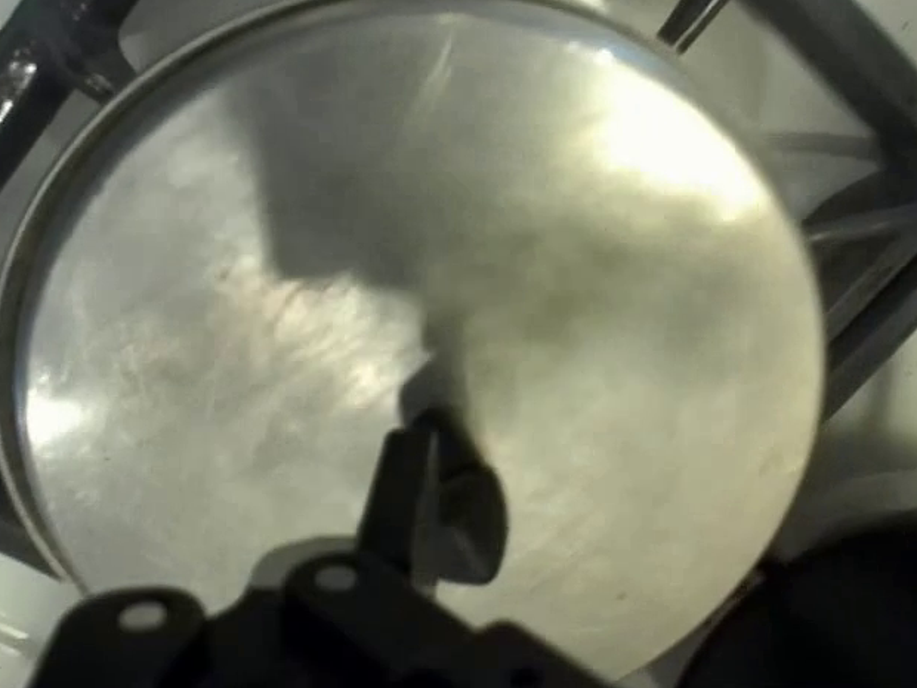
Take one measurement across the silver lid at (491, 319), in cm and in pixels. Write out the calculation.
Physical span ~ 14.8 cm
Edges: (15, 243), (821, 373)
Apparent span = sqrt((821 - 15)**2 + (373 - 243)**2) = 816 px
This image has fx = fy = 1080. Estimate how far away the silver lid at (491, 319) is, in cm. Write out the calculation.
Depth = focal length * physical span / apparent span = 1080 * 14.8 / 816 = 19.6 cm
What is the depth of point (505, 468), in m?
0.206
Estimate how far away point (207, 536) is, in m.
0.203
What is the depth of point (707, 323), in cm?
20.1
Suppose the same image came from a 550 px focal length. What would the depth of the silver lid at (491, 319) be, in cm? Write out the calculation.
Depth = focal length * physical span / apparent span = 550 * 14.8 / 816 = 10.0 cm
